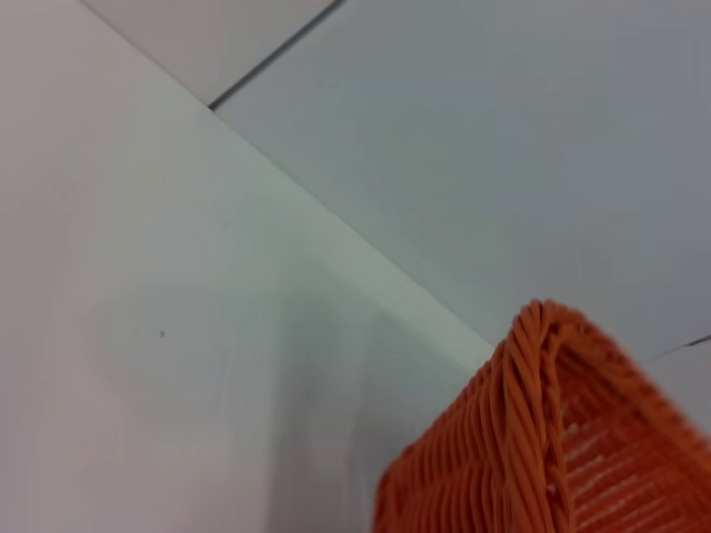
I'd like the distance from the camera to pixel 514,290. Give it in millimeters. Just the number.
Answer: 458
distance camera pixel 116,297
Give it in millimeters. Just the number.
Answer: 235
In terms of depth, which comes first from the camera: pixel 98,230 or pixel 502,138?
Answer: pixel 98,230
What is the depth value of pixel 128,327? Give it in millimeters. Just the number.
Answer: 233
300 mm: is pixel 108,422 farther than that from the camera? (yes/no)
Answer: no
